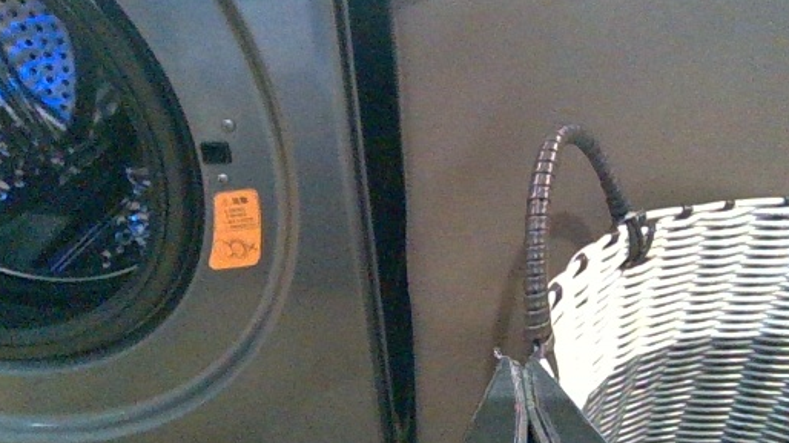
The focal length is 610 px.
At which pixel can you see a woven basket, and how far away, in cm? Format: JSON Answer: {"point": [759, 308], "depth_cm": 45}
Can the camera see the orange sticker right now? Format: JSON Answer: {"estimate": true}
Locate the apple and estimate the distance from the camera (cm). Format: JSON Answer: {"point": null, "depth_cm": null}
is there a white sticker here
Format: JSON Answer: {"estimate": false}
